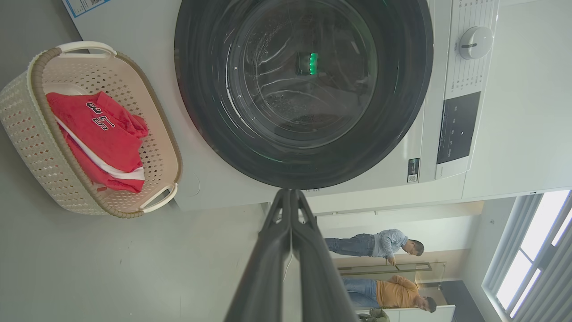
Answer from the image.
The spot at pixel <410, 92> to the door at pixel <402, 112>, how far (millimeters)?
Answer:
38
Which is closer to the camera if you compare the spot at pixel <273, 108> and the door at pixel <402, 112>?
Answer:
door at pixel <402, 112>
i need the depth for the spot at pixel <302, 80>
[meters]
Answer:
0.477
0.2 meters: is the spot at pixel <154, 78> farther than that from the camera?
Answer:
Yep
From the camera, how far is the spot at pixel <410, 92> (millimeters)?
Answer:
412
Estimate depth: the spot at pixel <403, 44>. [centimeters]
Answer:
37.9
